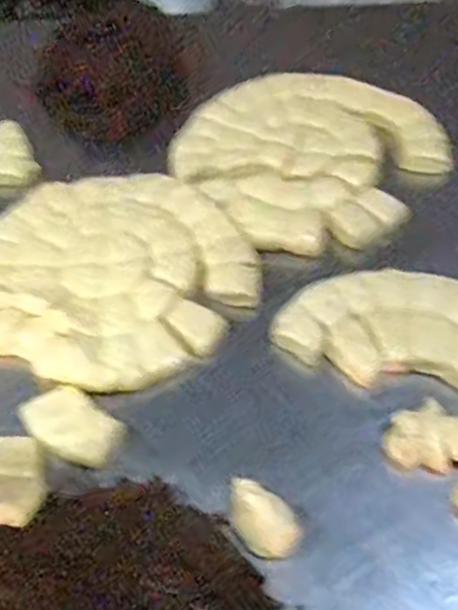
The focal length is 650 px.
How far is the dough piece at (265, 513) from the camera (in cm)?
57.8
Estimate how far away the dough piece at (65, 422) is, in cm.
64.7
